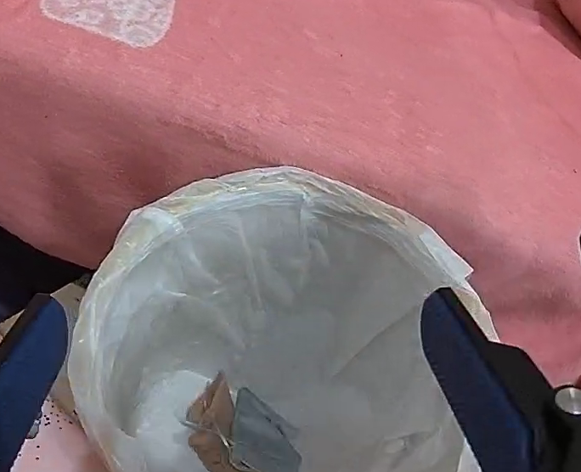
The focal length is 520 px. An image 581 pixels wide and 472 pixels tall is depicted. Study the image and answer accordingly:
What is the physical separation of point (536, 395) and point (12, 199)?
455 mm

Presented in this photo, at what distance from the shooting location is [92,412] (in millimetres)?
221

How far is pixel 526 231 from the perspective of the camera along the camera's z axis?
35.8 cm

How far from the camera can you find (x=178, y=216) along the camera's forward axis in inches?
12.03

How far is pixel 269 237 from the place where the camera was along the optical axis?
0.374 meters

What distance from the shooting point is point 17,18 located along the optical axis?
32.2 cm

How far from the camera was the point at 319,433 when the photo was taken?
47.2cm

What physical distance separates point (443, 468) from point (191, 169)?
0.257 meters

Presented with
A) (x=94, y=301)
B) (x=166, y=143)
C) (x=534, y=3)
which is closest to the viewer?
(x=94, y=301)

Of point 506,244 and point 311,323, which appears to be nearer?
point 506,244

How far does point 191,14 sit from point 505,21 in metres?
0.355

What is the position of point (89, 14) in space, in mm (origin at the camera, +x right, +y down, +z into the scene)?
(-149, -163, 343)

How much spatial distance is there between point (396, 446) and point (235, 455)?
0.526 ft

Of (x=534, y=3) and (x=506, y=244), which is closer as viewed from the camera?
(x=506, y=244)

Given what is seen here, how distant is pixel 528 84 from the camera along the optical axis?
463 mm

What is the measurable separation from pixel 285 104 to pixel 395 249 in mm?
125

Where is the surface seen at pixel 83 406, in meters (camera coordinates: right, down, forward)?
(-0.094, 0.082, 0.222)

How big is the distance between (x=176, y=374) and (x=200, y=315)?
0.108m

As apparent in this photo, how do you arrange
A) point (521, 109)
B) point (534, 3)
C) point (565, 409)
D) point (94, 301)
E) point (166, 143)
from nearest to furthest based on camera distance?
point (565, 409)
point (94, 301)
point (166, 143)
point (521, 109)
point (534, 3)

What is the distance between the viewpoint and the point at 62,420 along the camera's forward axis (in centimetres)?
23.6

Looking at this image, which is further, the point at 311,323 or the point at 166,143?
the point at 311,323

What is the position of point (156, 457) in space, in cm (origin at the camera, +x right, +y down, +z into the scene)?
(-11.5, 20.4, 43.5)

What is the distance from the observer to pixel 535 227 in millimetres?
360
